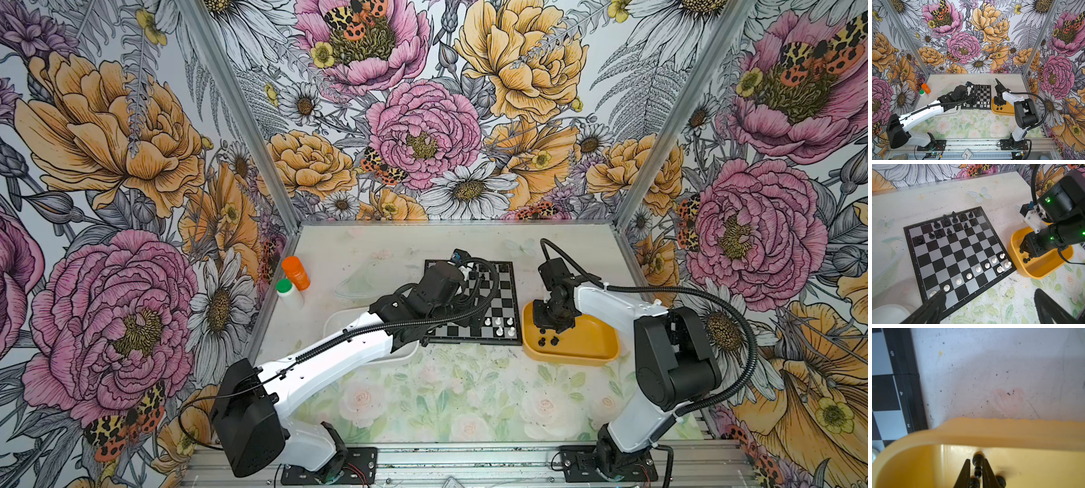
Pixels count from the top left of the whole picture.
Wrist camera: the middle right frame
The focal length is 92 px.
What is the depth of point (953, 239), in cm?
31.7
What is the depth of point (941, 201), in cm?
39.0
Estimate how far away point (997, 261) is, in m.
0.32
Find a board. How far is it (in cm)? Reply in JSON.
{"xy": [954, 254], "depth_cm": 29.8}
